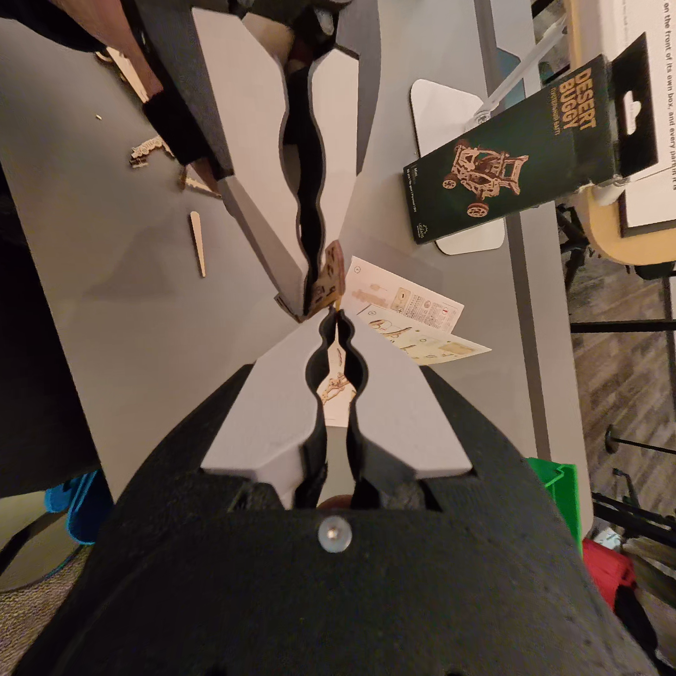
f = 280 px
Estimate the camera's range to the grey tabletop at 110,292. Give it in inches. 8.2
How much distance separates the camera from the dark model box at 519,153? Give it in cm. 26.4
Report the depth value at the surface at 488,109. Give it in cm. 38.6
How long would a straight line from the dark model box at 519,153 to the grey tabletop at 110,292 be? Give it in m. 0.367
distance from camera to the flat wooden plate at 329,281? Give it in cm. 12.5
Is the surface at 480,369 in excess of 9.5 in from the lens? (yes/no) yes
